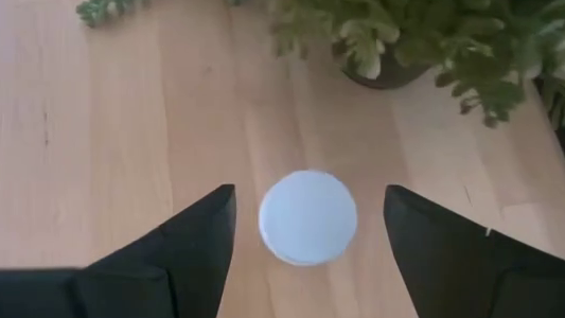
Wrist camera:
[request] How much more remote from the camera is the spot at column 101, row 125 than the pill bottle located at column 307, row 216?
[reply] 76mm
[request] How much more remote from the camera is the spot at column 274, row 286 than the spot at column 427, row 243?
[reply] 108mm
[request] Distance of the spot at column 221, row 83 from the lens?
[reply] 217mm
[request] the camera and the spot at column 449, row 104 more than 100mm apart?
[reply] Yes
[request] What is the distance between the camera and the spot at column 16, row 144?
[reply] 202mm
